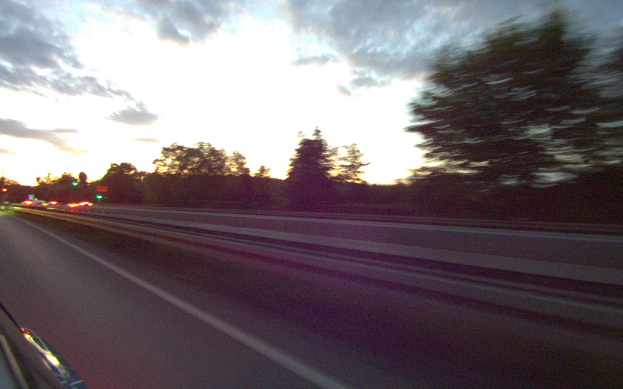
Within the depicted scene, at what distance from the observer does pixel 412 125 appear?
66.8ft

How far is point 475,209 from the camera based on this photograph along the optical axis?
19.6 meters

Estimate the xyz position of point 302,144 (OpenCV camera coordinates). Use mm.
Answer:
(-526, -5990, 40290)

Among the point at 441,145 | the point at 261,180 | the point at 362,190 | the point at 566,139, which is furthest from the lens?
the point at 261,180

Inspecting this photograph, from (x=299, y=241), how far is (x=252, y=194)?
115 feet

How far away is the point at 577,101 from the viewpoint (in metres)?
15.6

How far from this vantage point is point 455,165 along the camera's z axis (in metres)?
22.4

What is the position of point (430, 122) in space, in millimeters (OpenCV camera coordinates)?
(7622, -4289, 19973)

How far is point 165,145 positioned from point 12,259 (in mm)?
61471

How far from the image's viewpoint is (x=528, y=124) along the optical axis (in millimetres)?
16462

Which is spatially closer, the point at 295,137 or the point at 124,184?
the point at 295,137

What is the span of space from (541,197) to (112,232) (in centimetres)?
2065

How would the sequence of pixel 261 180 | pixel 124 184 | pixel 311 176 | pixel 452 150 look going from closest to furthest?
1. pixel 452 150
2. pixel 311 176
3. pixel 261 180
4. pixel 124 184

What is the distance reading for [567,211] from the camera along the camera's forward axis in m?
16.6

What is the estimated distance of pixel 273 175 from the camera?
59359 millimetres

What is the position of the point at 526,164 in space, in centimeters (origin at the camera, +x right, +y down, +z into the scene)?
(1157, -148, 1702)

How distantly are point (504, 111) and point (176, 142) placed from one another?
5616 cm

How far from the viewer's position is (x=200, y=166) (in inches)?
2133

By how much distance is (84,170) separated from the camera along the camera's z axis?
15.7 meters

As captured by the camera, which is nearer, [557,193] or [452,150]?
[557,193]

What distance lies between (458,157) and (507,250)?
1883 centimetres

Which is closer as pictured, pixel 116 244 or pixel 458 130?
pixel 116 244

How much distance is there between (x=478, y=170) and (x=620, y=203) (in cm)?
693
